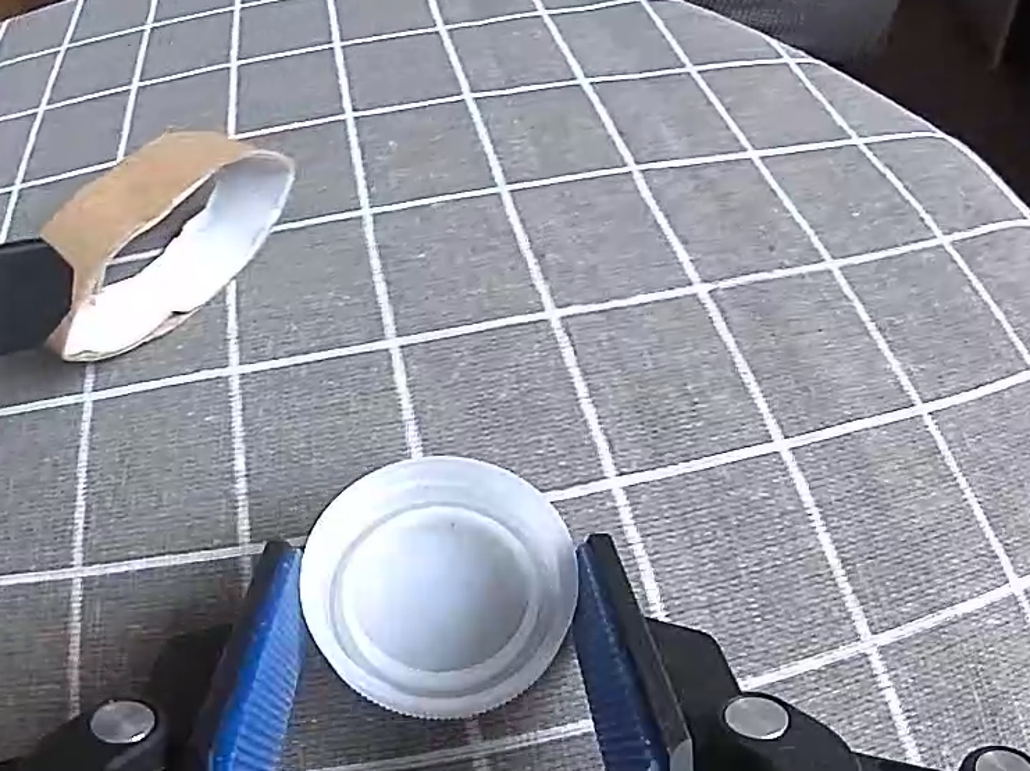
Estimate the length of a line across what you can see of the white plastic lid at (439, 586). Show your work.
Real size ~ 4.0 cm
Endpoints: (439, 456), (439, 720)
Size in pixels = 720 - 456 = 264 px
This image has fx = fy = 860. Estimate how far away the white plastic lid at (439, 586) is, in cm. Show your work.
Distance from the camera = focal length * real size / size in pixels = 860 * 4.0 / 264 = 13.0 cm
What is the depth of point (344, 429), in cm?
15.7
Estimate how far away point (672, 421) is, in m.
0.152
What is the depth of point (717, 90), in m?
0.220
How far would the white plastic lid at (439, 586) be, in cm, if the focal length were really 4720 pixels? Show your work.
Distance from the camera = focal length * real size / size in pixels = 4720 * 4.0 / 264 = 71.5 cm
